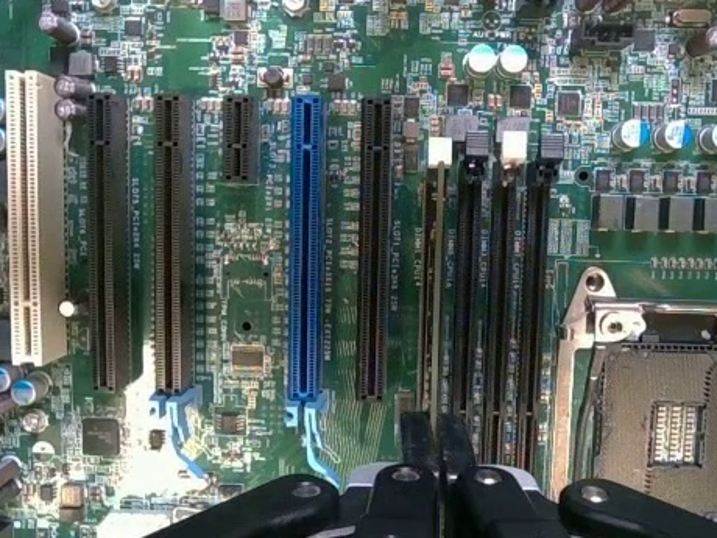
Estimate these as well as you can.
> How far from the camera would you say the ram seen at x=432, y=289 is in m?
That's 0.186 m.
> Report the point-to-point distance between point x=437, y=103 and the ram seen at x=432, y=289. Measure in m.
0.056 m or so.
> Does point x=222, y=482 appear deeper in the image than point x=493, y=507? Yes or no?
yes
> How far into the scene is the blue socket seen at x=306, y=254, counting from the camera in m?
Somewhere near 0.182 m.
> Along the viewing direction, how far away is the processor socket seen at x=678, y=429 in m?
That's 0.187 m.
